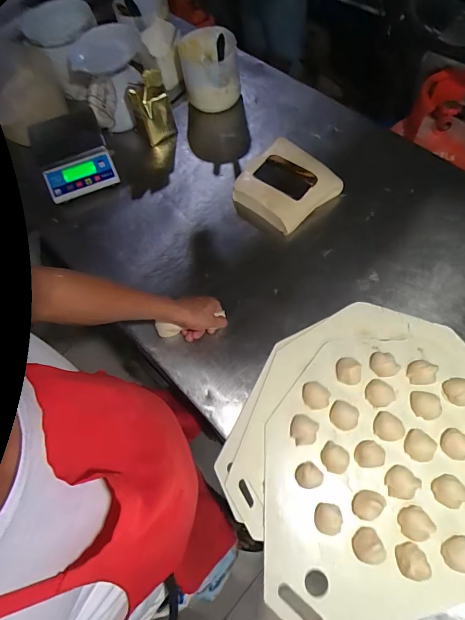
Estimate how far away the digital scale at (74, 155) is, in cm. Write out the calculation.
Edges: (56, 117), (86, 194)
Real size ≈ 23.0 cm
Apparent size = sqrt((86 - 56)^2 + (194 - 117)^2) = 83 px
Focal length ≈ 360 px
Distance from the camera = focal length * real size / apparent size = 360 * 23.0 / 83 = 99.8 cm
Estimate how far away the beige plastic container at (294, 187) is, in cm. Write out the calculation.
Edges: (251, 160), (319, 207)
Real size ≈ 20.9 cm
Apparent size = sqrt((319 - 251)^2 + (207 - 160)^2) = 83 px
Distance from the camera = focal length * real size / apparent size = 360 * 20.9 / 83 = 90.7 cm
